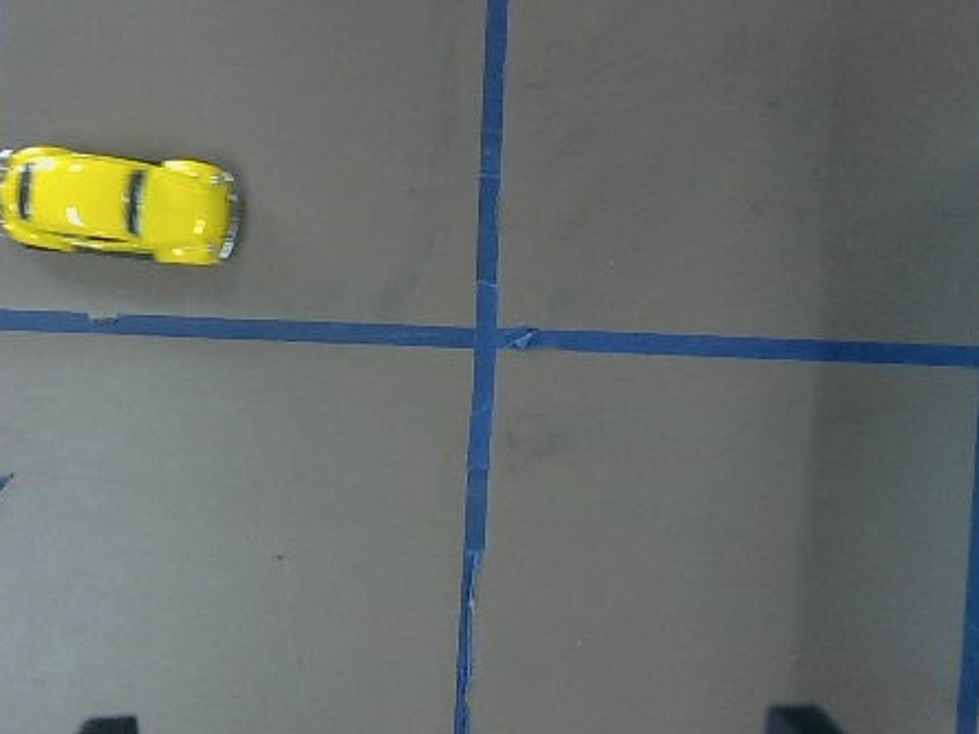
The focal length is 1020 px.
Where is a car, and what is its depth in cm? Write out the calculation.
Position in the image: (60, 199)
Edges: (111, 253), (120, 159)
Apparent span = √((120 - 111)² + (253 - 159)²) = 94 px
Actual span ≈ 4.3 cm
Distance = focal length × actual span / apparent span = 1020 × 4.3 / 94 = 46.7 cm
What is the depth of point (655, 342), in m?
0.485
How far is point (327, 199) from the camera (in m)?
0.488
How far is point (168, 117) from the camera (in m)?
0.489
